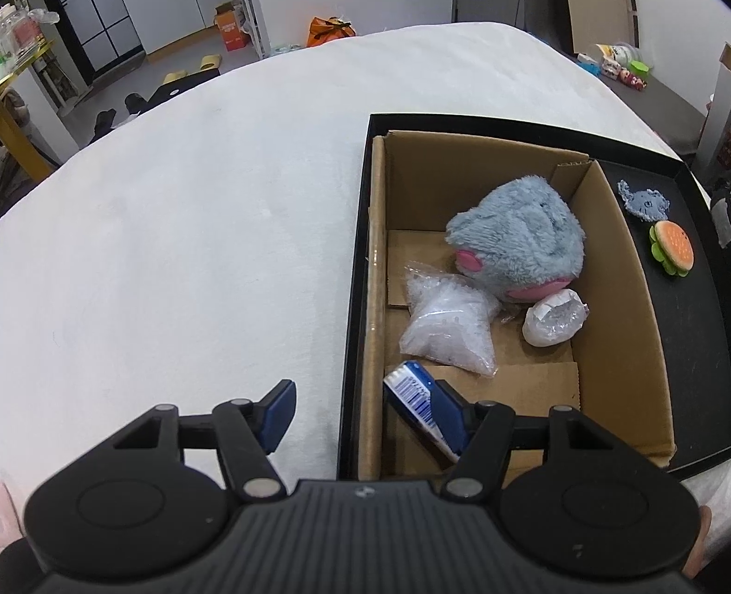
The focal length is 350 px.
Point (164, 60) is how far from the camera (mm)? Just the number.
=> 1639
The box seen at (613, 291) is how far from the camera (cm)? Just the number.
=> 17
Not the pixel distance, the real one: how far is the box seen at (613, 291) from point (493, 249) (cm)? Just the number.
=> 8
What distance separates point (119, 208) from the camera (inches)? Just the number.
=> 13
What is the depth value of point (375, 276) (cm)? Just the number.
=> 14
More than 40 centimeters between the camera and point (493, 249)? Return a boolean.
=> false
